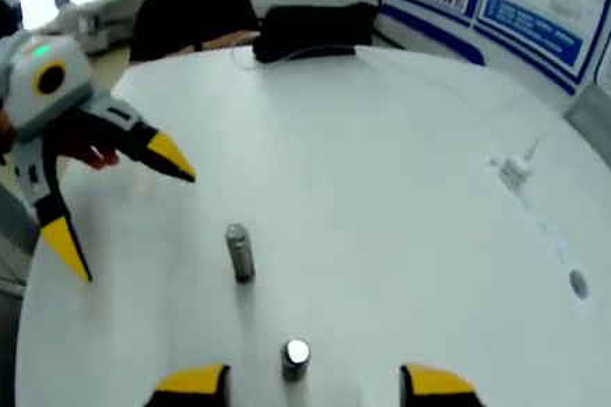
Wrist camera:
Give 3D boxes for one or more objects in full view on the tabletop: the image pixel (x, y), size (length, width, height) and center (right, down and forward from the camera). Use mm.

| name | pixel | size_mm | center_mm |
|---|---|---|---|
| silver metal cylinder | [295, 354] | [14, 13, 58] | [-7, 92, 151] |
| silver metal cylinder | [238, 239] | [15, 9, 57] | [-44, 38, 199] |

